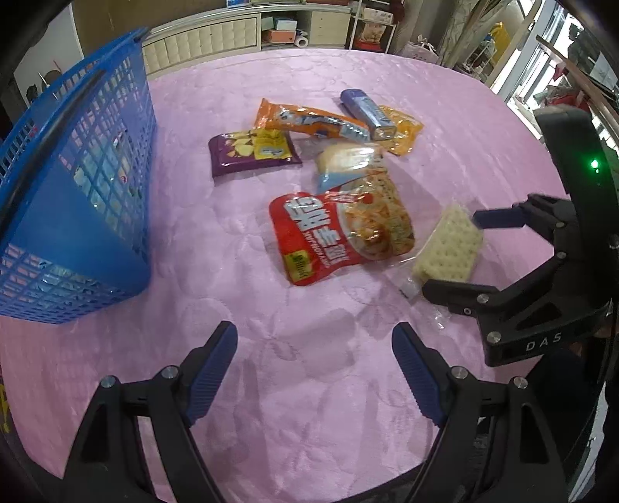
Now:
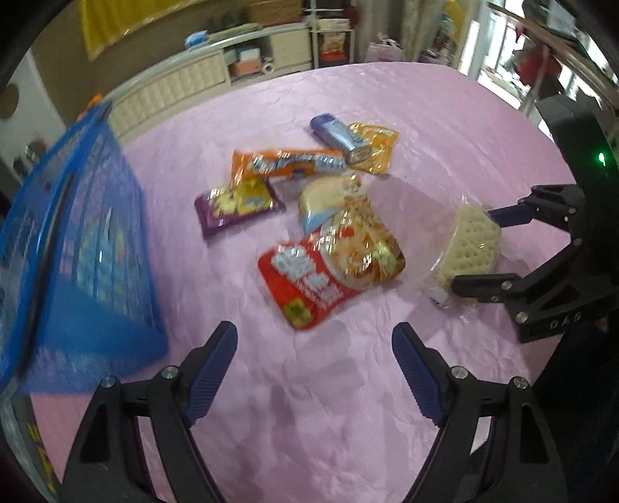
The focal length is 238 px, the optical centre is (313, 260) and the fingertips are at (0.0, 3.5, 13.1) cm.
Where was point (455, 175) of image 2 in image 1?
[469, 176]
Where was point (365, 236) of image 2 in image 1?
[383, 207]
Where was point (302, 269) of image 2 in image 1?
[315, 221]
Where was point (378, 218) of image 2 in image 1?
[397, 194]
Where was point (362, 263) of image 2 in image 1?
[372, 232]
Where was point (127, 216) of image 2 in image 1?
[137, 144]
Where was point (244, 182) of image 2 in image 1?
[265, 130]
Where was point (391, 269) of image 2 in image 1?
[400, 246]
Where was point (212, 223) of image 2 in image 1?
[224, 163]
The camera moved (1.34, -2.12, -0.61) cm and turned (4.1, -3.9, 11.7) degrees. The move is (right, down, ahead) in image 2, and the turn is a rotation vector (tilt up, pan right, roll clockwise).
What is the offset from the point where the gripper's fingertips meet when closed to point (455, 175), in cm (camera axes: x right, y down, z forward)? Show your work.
In image 1: (469, 176)
Lens distortion: too large to triangulate
Depth by eye ≈ 22.2 cm
Right of the camera ≈ 16.1 cm
Down from the camera ≈ -9.7 cm
From the fingertips = (right, down, depth) - fingertips = (16.1, -9.7, 22.2) - (0.0, 3.5, 13.1) = (16.1, -13.2, 9.1) cm
Is that point where the fingertips would close? no
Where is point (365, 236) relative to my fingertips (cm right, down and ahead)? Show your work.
In image 1: (383, 207)
Lens distortion: too large to triangulate
Depth by eye ≈ 16.8 cm
Right of the camera = (x - centre x) · depth / focal length = (365 - 313) · 16.8 / 238 = 3.7 cm
Down from the camera = (y - centre y) · depth / focal length = (236 - 260) · 16.8 / 238 = -1.7 cm
From the fingertips = (right, down, depth) - fingertips = (3.7, -1.7, 16.8) - (0.0, 3.5, 13.1) = (3.7, -5.2, 3.7) cm
Is that point where the fingertips would close? no
